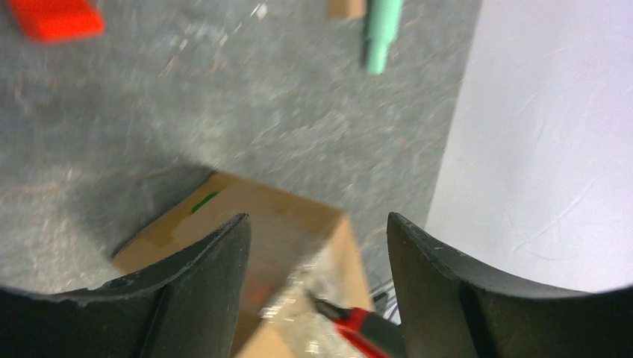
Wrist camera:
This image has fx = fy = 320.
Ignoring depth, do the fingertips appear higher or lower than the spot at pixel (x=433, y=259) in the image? Higher.
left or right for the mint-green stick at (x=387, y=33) Right.
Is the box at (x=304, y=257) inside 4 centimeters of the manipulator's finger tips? Yes.
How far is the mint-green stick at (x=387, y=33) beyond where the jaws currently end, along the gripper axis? 26.1 centimeters.
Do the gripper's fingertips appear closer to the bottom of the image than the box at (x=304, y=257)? No.
